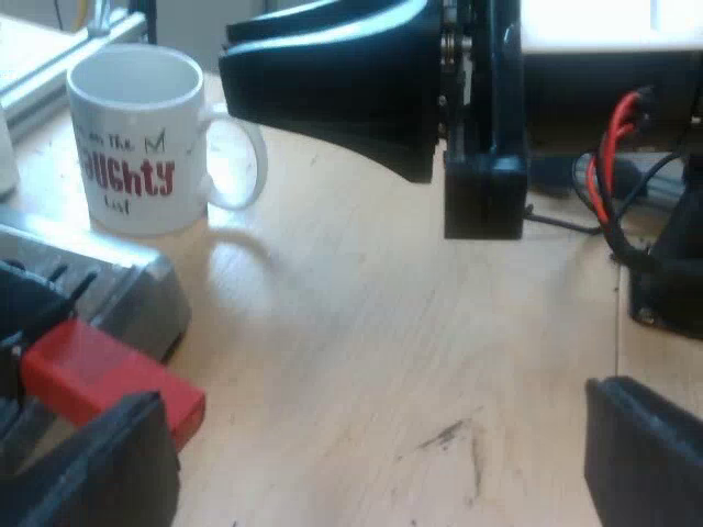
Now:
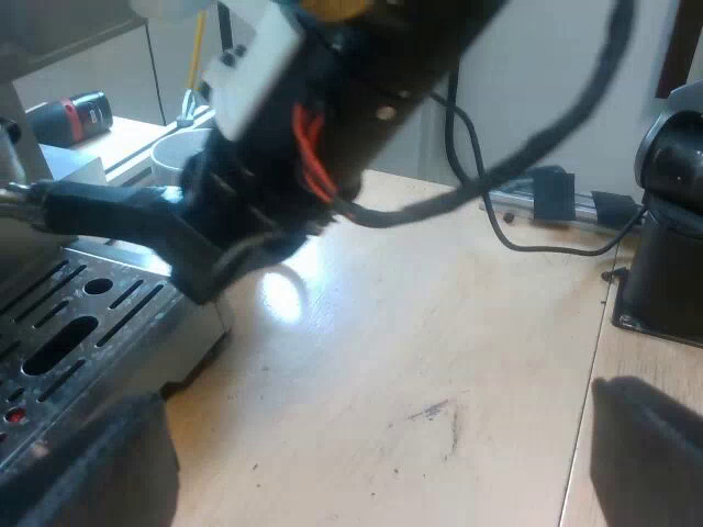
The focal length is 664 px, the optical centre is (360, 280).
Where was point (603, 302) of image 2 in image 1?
[616, 289]
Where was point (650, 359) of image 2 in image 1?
[677, 363]
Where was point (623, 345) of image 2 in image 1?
[646, 346]
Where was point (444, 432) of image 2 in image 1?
[464, 464]
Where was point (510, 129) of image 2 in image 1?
hidden
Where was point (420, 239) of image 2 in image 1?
[402, 204]
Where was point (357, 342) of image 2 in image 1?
[345, 340]
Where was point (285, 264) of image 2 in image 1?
[243, 231]
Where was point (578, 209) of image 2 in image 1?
[579, 174]
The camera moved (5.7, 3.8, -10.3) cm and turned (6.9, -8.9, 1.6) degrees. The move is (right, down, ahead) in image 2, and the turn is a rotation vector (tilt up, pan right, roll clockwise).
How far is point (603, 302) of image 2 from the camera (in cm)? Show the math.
Same point in image 1: (616, 289)
Lens distortion: small
Corrected for the turn = (616, 289) rotated by (-6.9, 8.9, -1.6) degrees = (747, 364)
Parallax in x = 747 − 603 = 144 px
Pixels from centre = 747 − 360 = 387 px
Depth = (focal length × move right − pixels from centre × move ahead) / parallax = (664 × 5.7 − 387 × (-10.3)) / 144 = (3784.8 − (-3986.1)) / 144 = 7770.9 / 144 = 54.0 cm
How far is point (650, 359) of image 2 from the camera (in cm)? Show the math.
Same point in image 1: (677, 363)
Lens distortion: small
Corrected for the turn = (677, 363) rotated by (-6.9, 8.9, -1.6) degrees = (828, 446)
Parallax in x = 828 − 650 = 178 px
Pixels from centre = 828 − 360 = 468 px
Depth = (focal length × move right − pixels from centre × move ahead) / parallax = (664 × 5.7 − 468 × (-10.3)) / 178 = (3784.8 − (-4820.4)) / 178 = 8605.2 / 178 = 48.3 cm
